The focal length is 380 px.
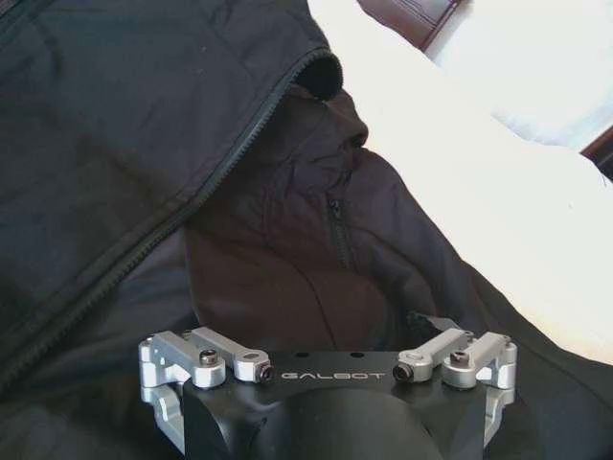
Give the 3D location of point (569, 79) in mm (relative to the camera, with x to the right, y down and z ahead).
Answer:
(2105, -1210, 2933)

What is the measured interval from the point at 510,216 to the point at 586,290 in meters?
0.154

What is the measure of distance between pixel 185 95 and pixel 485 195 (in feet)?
1.777

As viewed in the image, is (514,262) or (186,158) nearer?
(186,158)

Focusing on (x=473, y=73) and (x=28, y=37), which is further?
(x=473, y=73)

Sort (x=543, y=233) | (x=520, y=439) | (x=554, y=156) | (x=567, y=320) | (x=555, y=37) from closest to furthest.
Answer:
(x=520, y=439) < (x=567, y=320) < (x=543, y=233) < (x=554, y=156) < (x=555, y=37)

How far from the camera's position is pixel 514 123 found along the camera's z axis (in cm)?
318.5

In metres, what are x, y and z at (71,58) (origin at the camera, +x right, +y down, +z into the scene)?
(-0.154, -0.115, 0.247)

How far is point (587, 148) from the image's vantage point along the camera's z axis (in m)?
3.067

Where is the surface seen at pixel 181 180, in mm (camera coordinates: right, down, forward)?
(-77, -33, 239)

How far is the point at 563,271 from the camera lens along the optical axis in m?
0.567

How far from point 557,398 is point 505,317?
8.2 cm

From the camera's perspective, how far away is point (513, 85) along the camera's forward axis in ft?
10.074

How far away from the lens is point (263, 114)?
24.5cm

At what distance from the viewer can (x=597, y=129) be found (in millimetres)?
3045

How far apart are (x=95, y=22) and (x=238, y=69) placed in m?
0.106

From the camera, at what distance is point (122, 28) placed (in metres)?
0.252

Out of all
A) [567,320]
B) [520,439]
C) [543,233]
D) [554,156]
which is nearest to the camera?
[520,439]

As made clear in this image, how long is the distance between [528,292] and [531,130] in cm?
334.7

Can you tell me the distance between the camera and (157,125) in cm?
24.5

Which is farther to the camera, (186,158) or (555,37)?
(555,37)

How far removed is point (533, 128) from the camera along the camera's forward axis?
3.183 m

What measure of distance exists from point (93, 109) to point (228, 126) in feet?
0.283
